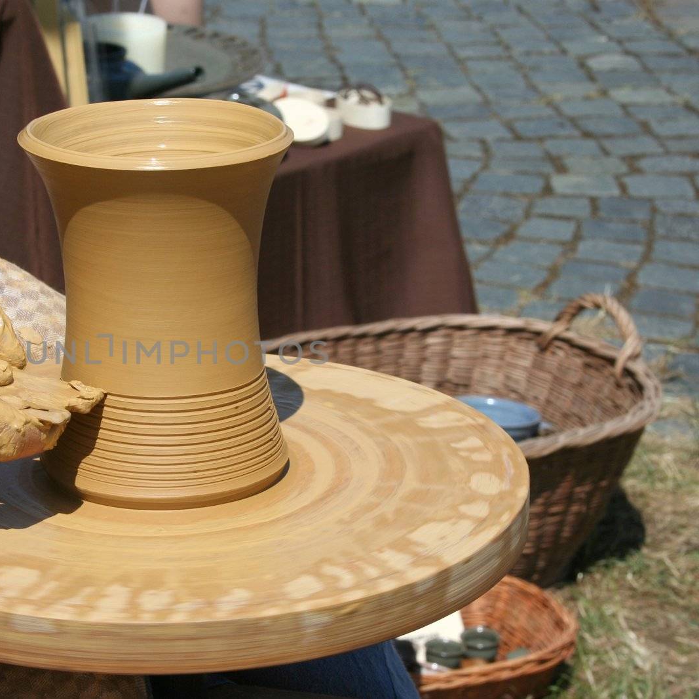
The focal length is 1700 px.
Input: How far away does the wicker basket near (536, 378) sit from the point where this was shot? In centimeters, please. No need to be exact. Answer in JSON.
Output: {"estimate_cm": 166}
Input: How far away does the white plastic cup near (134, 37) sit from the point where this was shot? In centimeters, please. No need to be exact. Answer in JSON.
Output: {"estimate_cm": 177}
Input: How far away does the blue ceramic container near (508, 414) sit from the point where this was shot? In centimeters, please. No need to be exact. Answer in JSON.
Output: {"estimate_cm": 159}
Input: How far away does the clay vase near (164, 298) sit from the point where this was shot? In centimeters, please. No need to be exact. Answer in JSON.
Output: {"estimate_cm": 101}
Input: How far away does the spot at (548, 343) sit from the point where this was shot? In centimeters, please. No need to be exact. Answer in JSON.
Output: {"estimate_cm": 164}
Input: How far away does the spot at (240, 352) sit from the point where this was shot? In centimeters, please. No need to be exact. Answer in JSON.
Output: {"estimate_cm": 103}
